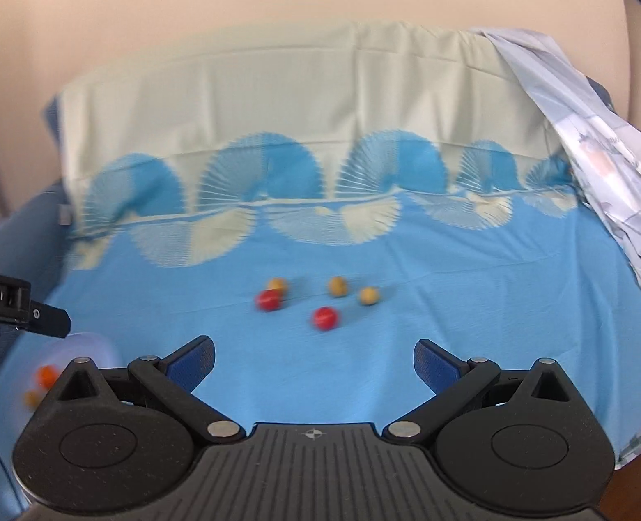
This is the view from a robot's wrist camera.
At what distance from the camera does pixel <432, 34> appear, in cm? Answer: 55.8 cm
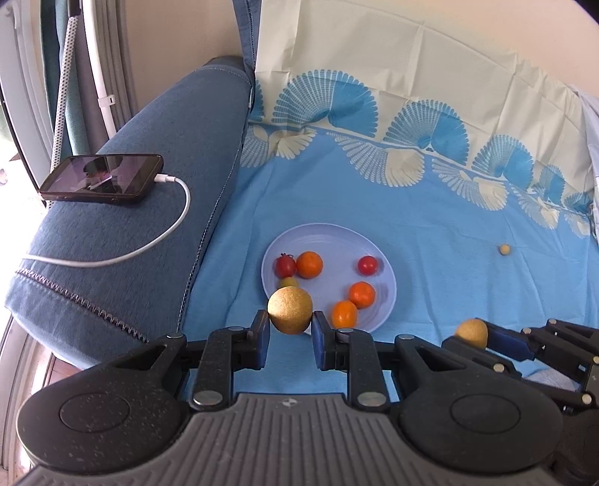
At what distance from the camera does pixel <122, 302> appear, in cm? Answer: 20.6 cm
